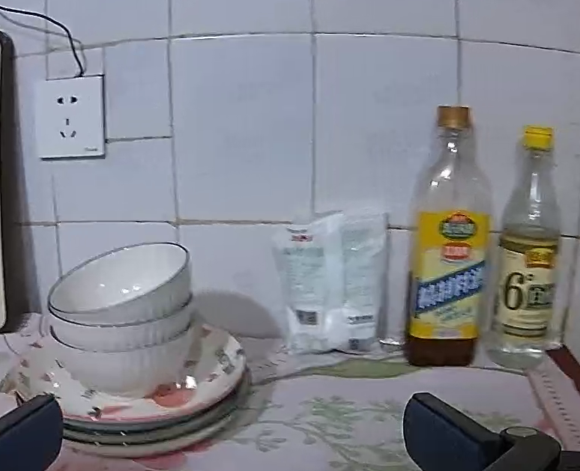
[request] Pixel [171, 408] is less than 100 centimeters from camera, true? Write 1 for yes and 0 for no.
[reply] 1
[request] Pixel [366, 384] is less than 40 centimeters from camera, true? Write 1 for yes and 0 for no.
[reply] 0
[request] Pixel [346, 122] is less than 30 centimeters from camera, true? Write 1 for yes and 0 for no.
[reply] 0
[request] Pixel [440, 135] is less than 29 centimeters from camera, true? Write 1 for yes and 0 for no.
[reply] 0
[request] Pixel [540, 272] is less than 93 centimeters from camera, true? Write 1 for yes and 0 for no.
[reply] 1
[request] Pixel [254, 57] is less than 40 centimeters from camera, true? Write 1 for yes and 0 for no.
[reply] 0
